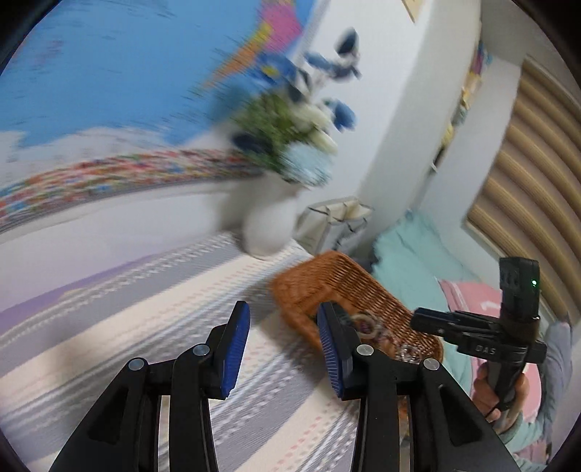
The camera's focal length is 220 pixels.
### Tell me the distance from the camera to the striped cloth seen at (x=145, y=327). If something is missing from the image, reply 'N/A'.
24.5cm

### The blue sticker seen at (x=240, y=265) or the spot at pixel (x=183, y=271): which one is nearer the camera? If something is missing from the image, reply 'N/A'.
N/A

